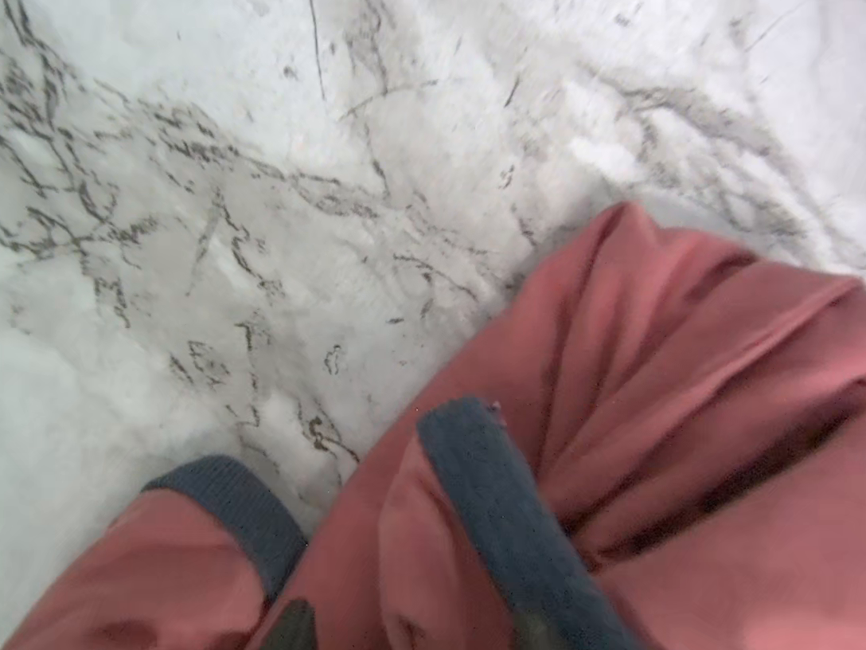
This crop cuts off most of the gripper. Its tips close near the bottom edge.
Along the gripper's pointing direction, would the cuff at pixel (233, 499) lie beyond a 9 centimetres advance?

no

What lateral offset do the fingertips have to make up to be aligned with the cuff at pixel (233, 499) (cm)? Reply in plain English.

Lining my fingers up with the cuff at pixel (233, 499) takes a sideways move of 4.1 centimetres to the left.

